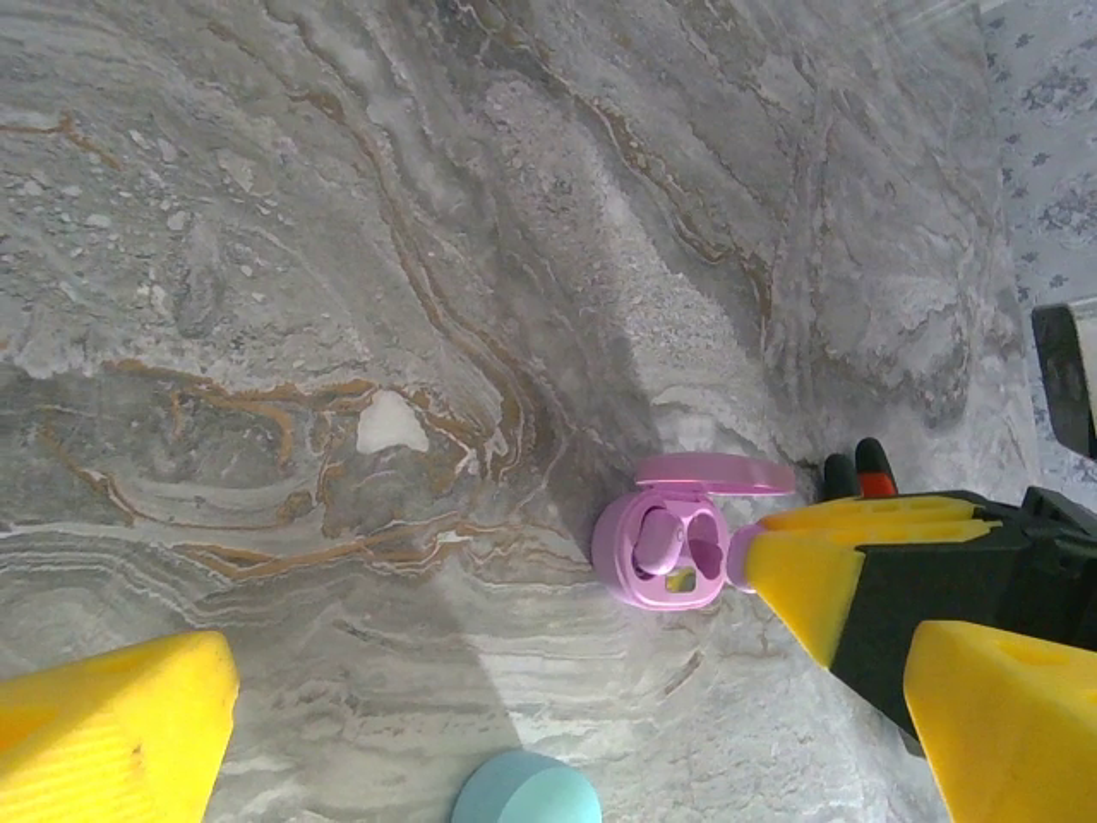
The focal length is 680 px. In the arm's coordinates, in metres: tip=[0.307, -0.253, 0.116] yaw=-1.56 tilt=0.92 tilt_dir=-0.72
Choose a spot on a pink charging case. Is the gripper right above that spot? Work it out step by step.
Pink charging case: at (660, 547)
Spot straight below the gripper: (305, 608)
Error right in the picture: about 0.104 m
Error up in the picture: about 0.014 m
Picture right, in the arm's axes = (cos(yaw), sin(yaw)) = (cos(-1.56), sin(-1.56)) = (0.011, -1.000)
Picture up, in the arm's axes = (-sin(yaw), cos(yaw)) = (1.000, 0.011)
Move = error right * picture right + error up * picture up = 0.104 * (0.011, -1.000) + 0.014 * (1.000, 0.011) = (0.015, -0.104) m
New position = tip + move = (0.307, -0.253) + (0.015, -0.104) = (0.322, -0.357) m
Distance to move = sqrt(0.015^2 + (-0.104)^2) = 0.105 m
Lined up (within 0.02 m)? 0.105 >= 0.02, so no
